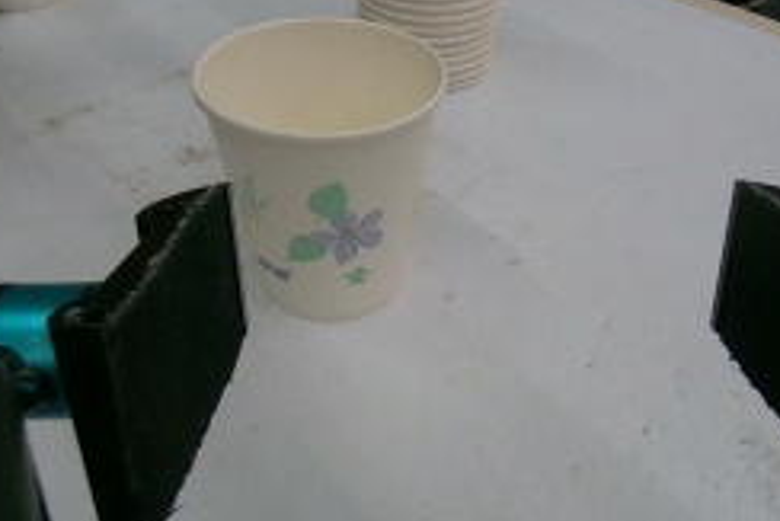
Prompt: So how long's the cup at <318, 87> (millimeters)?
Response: 95 millimeters

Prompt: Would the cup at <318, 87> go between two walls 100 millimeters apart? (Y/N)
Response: Y

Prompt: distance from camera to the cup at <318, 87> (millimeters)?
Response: 234 millimeters

